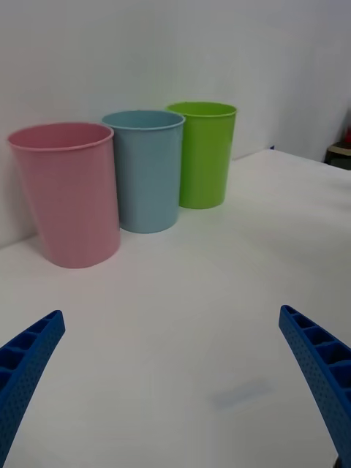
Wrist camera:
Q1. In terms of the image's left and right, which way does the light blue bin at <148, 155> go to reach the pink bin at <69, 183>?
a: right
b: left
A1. b

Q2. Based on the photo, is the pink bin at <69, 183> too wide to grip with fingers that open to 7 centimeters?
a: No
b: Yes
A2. b

